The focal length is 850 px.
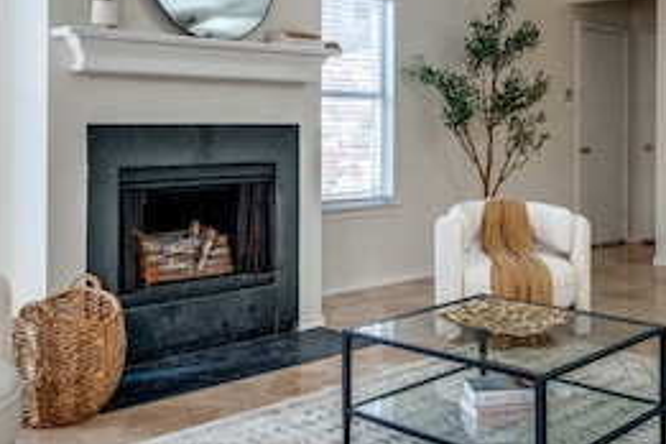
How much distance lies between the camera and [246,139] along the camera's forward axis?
4.47m

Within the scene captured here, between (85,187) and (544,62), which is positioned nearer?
(85,187)

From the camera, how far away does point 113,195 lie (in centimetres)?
402

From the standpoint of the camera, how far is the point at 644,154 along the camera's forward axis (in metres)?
8.05

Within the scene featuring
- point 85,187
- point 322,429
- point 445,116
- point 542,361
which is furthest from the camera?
point 445,116

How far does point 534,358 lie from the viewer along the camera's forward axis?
2.71m

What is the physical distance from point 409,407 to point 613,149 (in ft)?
17.8

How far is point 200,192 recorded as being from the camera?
4.66 meters

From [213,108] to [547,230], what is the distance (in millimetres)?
1807

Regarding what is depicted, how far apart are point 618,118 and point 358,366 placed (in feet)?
16.2

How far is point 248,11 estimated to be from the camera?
4351mm

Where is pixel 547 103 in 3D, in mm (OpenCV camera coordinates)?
(1844, -1023, 7128)

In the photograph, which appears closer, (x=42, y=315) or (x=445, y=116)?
(x=42, y=315)

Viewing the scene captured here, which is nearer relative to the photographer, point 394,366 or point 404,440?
point 404,440

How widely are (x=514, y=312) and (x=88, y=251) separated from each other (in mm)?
1965

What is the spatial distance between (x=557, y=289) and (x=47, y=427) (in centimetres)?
222

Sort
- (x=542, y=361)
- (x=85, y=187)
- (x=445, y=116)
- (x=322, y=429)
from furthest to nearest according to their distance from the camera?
1. (x=445, y=116)
2. (x=85, y=187)
3. (x=322, y=429)
4. (x=542, y=361)

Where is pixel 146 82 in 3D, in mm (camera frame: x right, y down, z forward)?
(-882, -673, 4075)

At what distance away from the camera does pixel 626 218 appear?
806cm

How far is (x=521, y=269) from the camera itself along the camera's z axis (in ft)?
12.6

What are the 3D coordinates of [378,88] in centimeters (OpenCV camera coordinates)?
(33, -96, 594)

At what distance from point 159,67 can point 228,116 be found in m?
0.51

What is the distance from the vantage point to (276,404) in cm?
354
